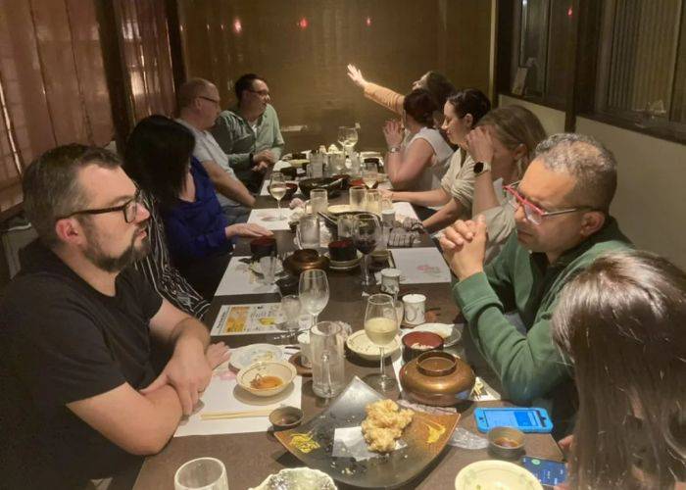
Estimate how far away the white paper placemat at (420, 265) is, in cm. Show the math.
Edge pixels: (395, 268), (447, 265)
Real span ≈ 20.4 cm
Apparent span = √((447 - 395)² + (268 - 265)²) = 52 px
Focal length ≈ 560 px
Distance = focal length · real span / apparent span = 560 · 20.4 / 52 = 219.7 cm
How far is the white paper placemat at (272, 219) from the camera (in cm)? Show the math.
Edge pixels: (247, 220), (290, 220)
Real span ≈ 23.4 cm
Apparent span = 290 - 247 = 43 px
Distance = focal length · real span / apparent span = 560 · 23.4 / 43 = 304.7 cm
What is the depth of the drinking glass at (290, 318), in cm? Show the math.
Edge pixels: (290, 294), (290, 341)
Real span ≈ 14.0 cm
Apparent span = 341 - 294 = 47 px
Distance = focal length · real span / apparent span = 560 · 14.0 / 47 = 166.8 cm
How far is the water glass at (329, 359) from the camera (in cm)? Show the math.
Edge pixels: (326, 320), (328, 398)
Real span ≈ 19.2 cm
Apparent span = √((328 - 326)² + (398 - 320)²) = 78 px
Distance = focal length · real span / apparent span = 560 · 19.2 / 78 = 137.8 cm
